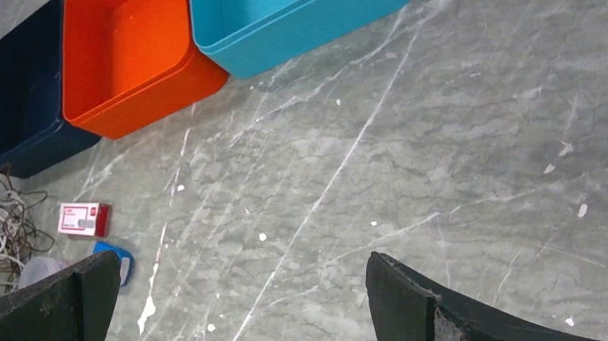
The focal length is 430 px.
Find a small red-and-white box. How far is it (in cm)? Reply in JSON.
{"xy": [82, 217], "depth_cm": 48.6}
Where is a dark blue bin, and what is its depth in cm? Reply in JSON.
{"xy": [21, 116], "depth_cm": 62.5}
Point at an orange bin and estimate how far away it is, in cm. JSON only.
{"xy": [138, 70], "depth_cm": 50.5}
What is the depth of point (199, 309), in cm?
39.7
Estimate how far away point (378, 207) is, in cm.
32.7
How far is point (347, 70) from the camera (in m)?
0.362
